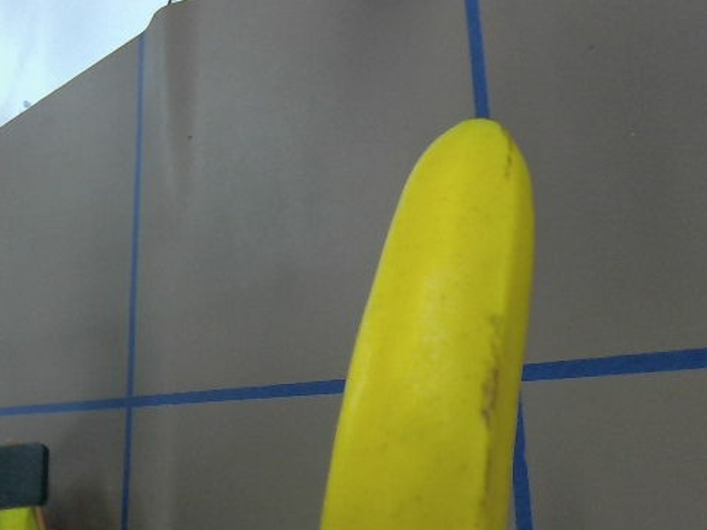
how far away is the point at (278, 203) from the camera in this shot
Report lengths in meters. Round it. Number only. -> 0.56
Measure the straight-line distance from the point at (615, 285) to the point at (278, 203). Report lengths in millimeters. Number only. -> 284
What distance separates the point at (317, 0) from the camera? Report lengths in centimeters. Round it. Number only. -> 56
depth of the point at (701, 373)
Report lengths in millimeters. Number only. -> 338
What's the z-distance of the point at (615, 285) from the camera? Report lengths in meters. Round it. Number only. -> 0.37
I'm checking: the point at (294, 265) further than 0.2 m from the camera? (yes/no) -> Yes.
